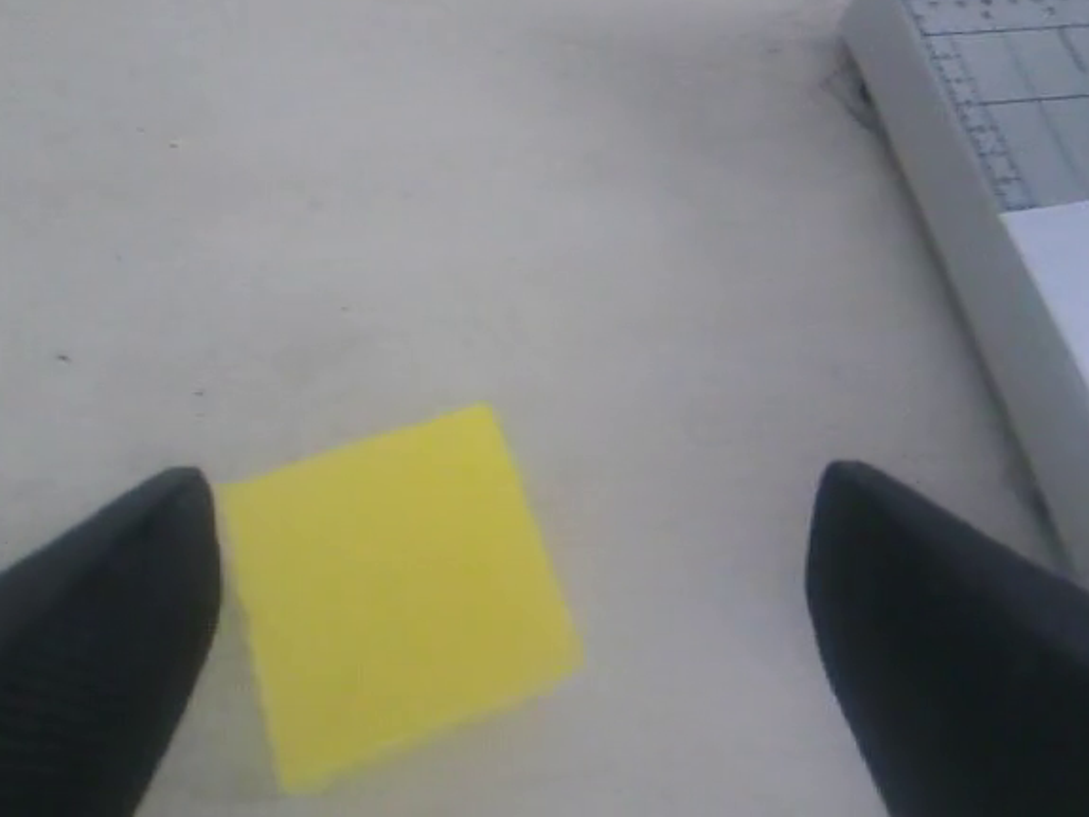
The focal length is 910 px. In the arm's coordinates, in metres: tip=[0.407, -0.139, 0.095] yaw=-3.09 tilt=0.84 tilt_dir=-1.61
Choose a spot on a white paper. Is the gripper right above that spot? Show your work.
White paper: pixel (1072, 243)
Spot straight below the gripper: (459, 622)
Error right in the picture ≈ 0.180 m
Error up in the picture ≈ 0.120 m
Picture right, in the arm's axes = (cos(yaw), sin(yaw)) = (cos(-3.09), sin(-3.09)) = (-0.999, -0.052)
Picture up, in the arm's axes = (-sin(yaw), cos(yaw)) = (0.052, -0.999)
Move = error right × picture right + error up × picture up = 0.180 × (-0.999, -0.052) + 0.120 × (0.052, -0.999) = (-0.174, -0.129) m
Goal = tip + move = (0.407, -0.139) + (-0.174, -0.129) = (0.233, -0.268) m
Length of the move = √((-0.174)² + (-0.129)²) = 0.217 m
Lined up (within 0.02 m)? 0.217 ≥ 0.02, so no
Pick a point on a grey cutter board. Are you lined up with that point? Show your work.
Grey cutter board: pixel (987, 40)
Spot straight below the gripper: (459, 622)
Error right in the picture ≈ 0.174 m
Error up in the picture ≈ 0.201 m
Picture right, in the arm's axes = (cos(yaw), sin(yaw)) = (cos(-3.09), sin(-3.09)) = (-0.999, -0.052)
Picture up, in the arm's axes = (-sin(yaw), cos(yaw)) = (0.052, -0.999)
Move = error right × picture right + error up × picture up = 0.174 × (-0.999, -0.052) + 0.201 × (0.052, -0.999) = (-0.163, -0.210) m
Goal = tip + move = (0.407, -0.139) + (-0.163, -0.210) = (0.244, -0.349) m
Length of the move = √((-0.163)² + (-0.210)²) = 0.266 m
Lined up (within 0.02 m)? 0.266 ≥ 0.02, so no
